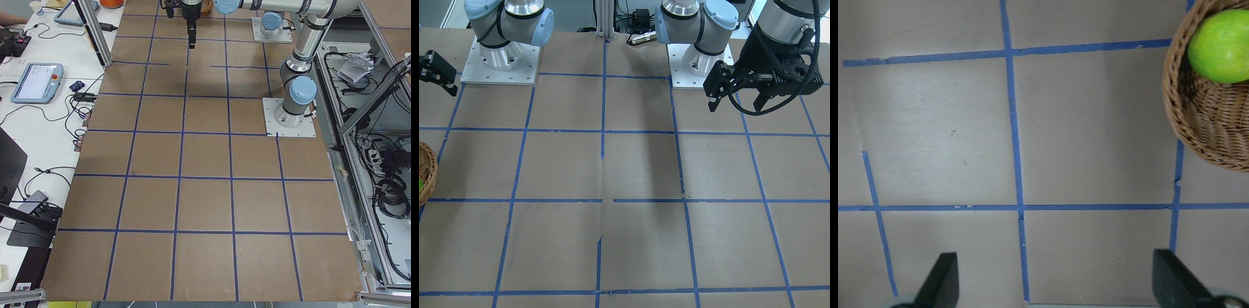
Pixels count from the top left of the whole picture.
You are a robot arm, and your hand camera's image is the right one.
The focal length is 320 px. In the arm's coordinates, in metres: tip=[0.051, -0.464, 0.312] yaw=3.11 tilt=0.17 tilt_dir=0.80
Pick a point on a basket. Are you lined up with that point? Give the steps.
Basket: at (1214, 128)
Going straight down, the gripper lands at: (1062, 131)
Error right in the picture ≈ 0.199 m
Error up in the picture ≈ 0.009 m
Picture right, in the arm's axes = (cos(yaw), sin(yaw)) = (cos(3.11), sin(3.11)) = (-1.000, 0.032)
Picture up, in the arm's axes = (-sin(yaw), cos(yaw)) = (-0.032, -1.000)
Move = error right × picture right + error up × picture up = 0.199 × (-1.000, 0.032) + 0.009 × (-0.032, -1.000) = (-0.199, -0.003) m
Target = tip + move = (0.051, -0.464) + (-0.199, -0.003) = (-0.148, -0.467) m
Distance to move = √((-0.199)² + (-0.003)²) = 0.199 m
Lined up (within 0.02 m)? 0.199 ≥ 0.02, so no
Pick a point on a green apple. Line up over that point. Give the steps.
Green apple: at (1224, 45)
Going straight down, the gripper lands at: (1062, 131)
Error right in the picture ≈ 0.172 m
Error up in the picture ≈ 0.111 m
Picture right, in the arm's axes = (cos(yaw), sin(yaw)) = (cos(3.11), sin(3.11)) = (-1.000, 0.032)
Picture up, in the arm's axes = (-sin(yaw), cos(yaw)) = (-0.032, -1.000)
Move = error right × picture right + error up × picture up = 0.172 × (-1.000, 0.032) + 0.111 × (-0.032, -1.000) = (-0.176, -0.105) m
Target = tip + move = (0.051, -0.464) + (-0.176, -0.105) = (-0.125, -0.569) m
Distance to move = √((-0.176)² + (-0.105)²) = 0.205 m
Already lined up (within 0.02 m)? 0.205 ≥ 0.02, so no
